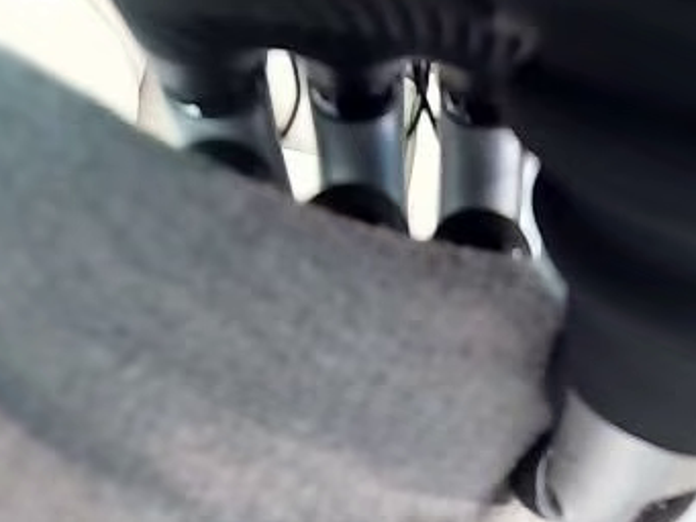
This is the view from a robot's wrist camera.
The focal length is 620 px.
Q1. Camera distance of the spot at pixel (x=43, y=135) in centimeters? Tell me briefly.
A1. 9.0 centimetres from the camera.

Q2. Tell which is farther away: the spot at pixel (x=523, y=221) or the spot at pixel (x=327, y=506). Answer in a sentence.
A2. The spot at pixel (x=523, y=221) sits farther back.

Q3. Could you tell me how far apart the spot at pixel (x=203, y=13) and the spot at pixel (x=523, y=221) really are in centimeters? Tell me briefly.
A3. Around 8.3 centimetres, point to point.

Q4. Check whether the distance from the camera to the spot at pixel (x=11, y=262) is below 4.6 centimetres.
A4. no

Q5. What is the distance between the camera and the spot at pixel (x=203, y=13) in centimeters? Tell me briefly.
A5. 8.0 centimetres.

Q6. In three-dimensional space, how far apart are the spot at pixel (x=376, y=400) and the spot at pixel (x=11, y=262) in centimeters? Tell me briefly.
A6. Around 4.9 centimetres, point to point.

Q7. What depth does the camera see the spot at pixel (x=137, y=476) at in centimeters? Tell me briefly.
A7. 8.6 centimetres.

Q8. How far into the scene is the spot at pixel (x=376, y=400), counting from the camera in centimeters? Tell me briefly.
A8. Around 8.7 centimetres.

